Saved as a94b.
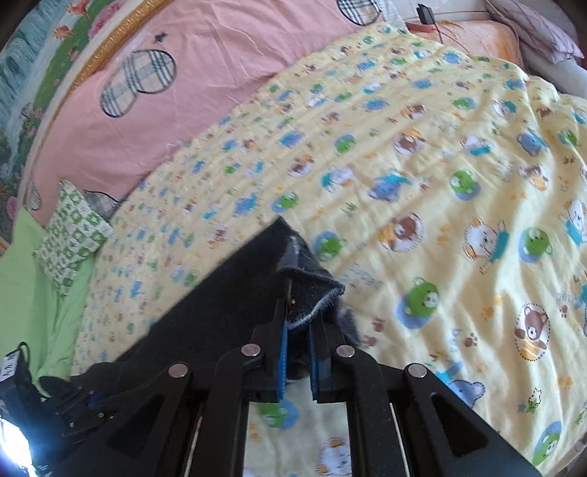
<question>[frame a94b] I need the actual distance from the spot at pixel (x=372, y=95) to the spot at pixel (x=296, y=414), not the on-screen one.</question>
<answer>0.337 m.</answer>
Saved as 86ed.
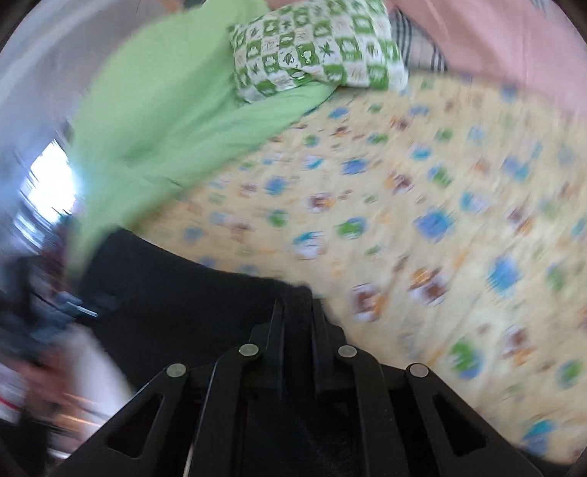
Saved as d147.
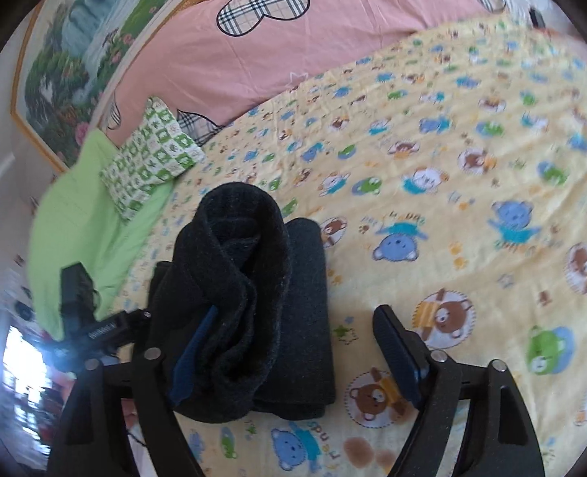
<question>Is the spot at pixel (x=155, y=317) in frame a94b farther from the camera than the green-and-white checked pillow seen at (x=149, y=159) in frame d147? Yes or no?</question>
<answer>No.</answer>
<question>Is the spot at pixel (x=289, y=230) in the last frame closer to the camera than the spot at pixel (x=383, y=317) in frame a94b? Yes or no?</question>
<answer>No.</answer>
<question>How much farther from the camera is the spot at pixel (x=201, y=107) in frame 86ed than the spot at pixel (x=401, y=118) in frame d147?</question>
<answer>0.236 m.</answer>
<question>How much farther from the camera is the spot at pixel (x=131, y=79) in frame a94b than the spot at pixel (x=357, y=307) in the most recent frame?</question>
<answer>0.230 m.</answer>
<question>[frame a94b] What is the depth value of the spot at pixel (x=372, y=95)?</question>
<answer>0.252 m.</answer>
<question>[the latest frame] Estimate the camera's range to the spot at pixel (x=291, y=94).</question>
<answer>0.435 m.</answer>
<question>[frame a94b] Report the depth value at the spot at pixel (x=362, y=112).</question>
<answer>0.241 m.</answer>
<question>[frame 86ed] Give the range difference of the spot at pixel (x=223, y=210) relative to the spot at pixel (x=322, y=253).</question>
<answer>0.075 m.</answer>
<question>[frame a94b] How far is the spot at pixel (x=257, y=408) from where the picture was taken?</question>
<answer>0.120 m.</answer>
